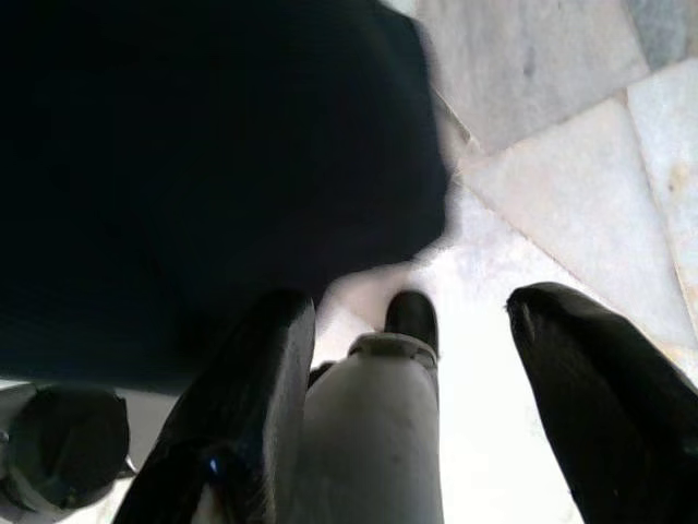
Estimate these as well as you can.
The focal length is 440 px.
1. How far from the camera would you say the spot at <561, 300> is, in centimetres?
7.8
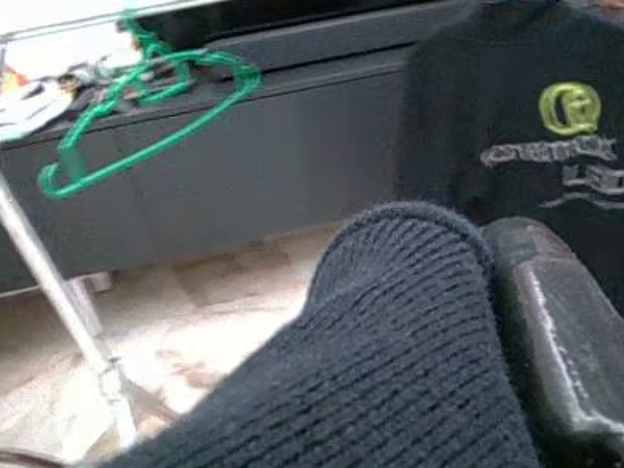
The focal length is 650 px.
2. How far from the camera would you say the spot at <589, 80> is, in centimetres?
76.6
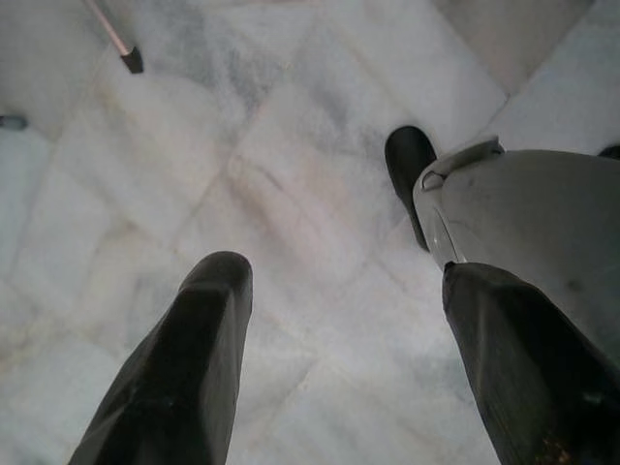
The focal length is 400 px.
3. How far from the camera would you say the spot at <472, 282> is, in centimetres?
8.6
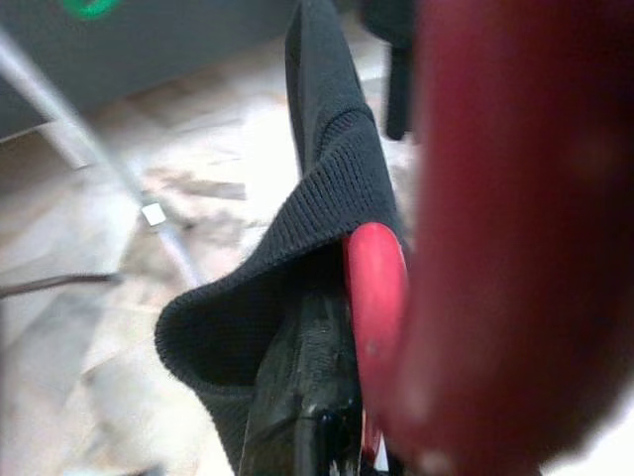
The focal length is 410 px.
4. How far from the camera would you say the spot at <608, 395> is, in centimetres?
7.4
